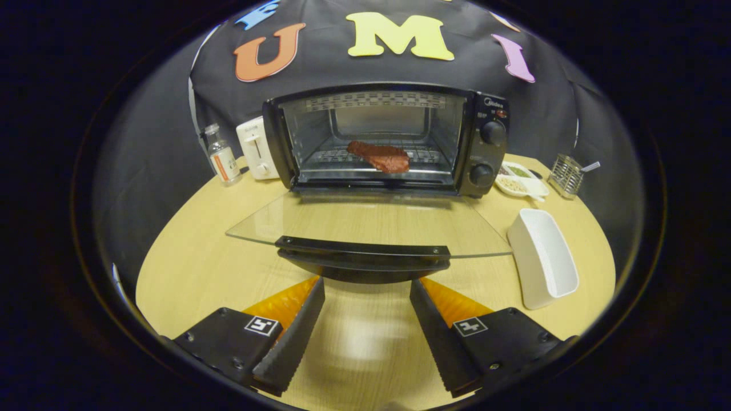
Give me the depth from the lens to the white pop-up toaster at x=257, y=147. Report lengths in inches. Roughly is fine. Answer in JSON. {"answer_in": 12}
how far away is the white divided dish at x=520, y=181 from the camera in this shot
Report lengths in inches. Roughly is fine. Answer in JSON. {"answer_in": 12}
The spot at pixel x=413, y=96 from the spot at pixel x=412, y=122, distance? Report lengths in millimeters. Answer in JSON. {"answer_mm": 148}
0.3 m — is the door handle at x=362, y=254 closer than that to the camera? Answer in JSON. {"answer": true}
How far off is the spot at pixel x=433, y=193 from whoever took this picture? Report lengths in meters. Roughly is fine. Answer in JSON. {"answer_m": 0.27}
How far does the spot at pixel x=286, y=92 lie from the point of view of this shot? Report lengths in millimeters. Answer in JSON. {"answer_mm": 453}
